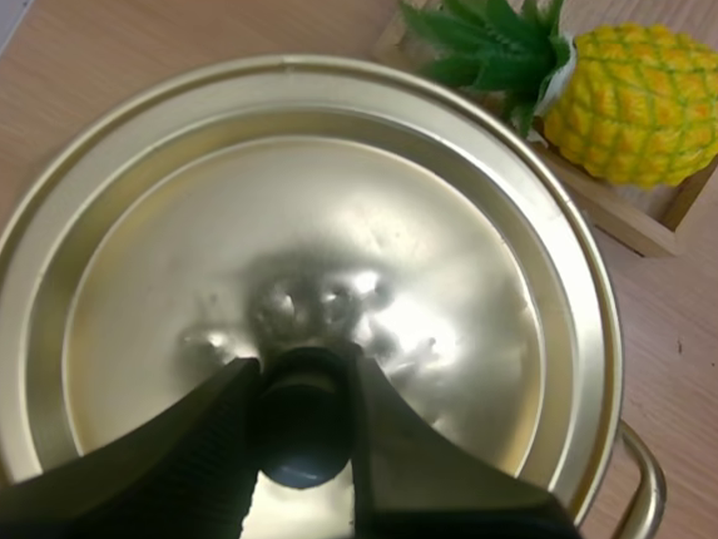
Input: Can you see whether the spot at pixel (560,62) or the gold lid near (293,292) is farther from the camera?
Output: The spot at pixel (560,62) is deeper.
Input: Can you see whether the spot at pixel (429,97) or the spot at pixel (625,326) is farther from the camera?
Output: The spot at pixel (625,326) is deeper.
Input: Can you see whether the spot at pixel (544,164) or the spot at pixel (352,39) is farther from the camera?
Output: The spot at pixel (352,39) is deeper.
Input: Can you see whether the spot at pixel (97,97) or the spot at pixel (72,375) is farther from the camera?
Output: The spot at pixel (97,97) is deeper.
Input: Measure how far the gold lid near (293,292) and the spot at pixel (544,164) are from each other.
Output: They're about 7.6 cm apart.
